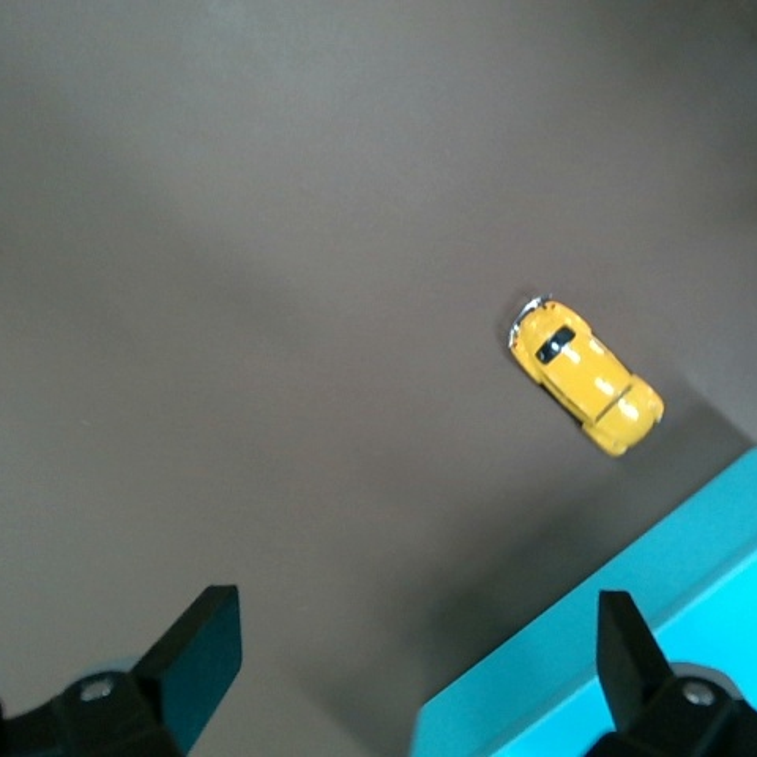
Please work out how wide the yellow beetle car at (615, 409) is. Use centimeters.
4.2
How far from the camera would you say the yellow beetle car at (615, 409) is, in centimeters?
36.8
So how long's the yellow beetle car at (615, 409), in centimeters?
10.8
